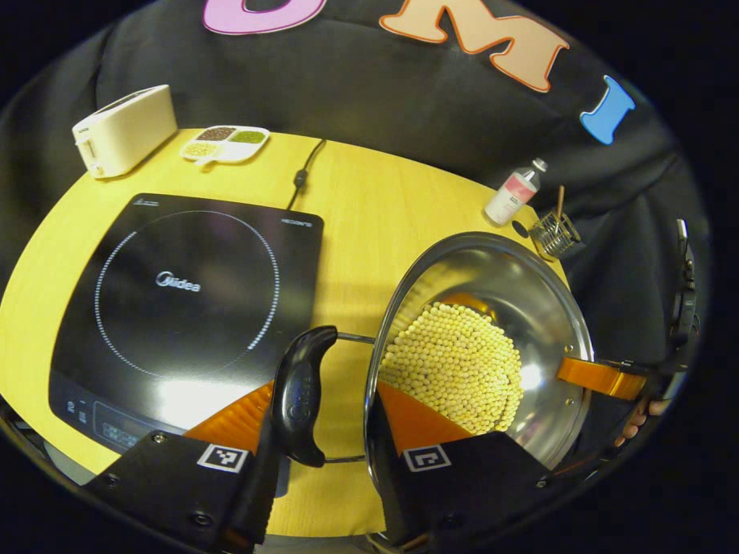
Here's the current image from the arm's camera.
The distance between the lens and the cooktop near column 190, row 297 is 7 in.
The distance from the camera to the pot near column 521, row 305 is 9 in.
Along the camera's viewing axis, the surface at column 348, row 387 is 9 in out.
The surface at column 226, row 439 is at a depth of 3 in.
